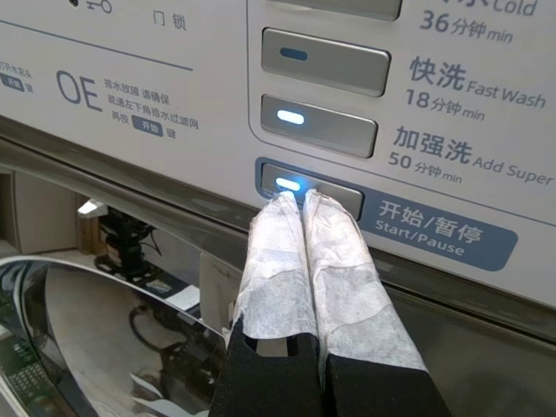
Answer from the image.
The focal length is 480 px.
- Which one is more distant from the lens: pixel 531,324 or pixel 508,65?
- Pixel 531,324
- I'd like the distance from the camera to pixel 301,320. Answer in cm.
- ~9.4 cm
- Can you tell how far pixel 456,386 is from the camera (cm)?
- ~18.2 cm
- Depth of pixel 181,94 from the viewer (cm)?
- ~15.5 cm
- Please report the distance between the lens and pixel 390,12. Answer in cm.
- ~11.3 cm
- At what distance from the camera does pixel 407,139 appear (cm)?
- ~13.0 cm
